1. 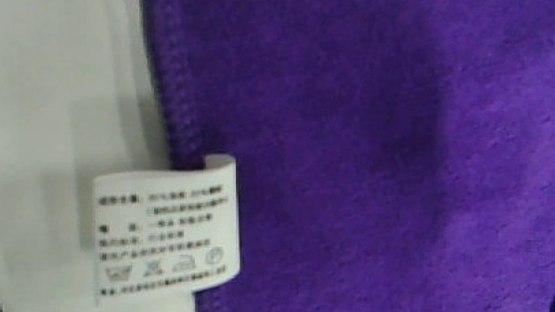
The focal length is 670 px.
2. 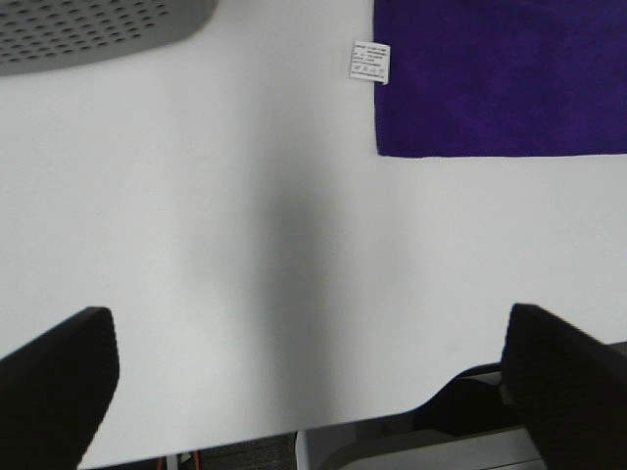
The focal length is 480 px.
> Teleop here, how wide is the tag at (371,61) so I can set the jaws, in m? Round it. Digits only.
0.03
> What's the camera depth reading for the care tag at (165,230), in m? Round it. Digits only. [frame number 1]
0.12
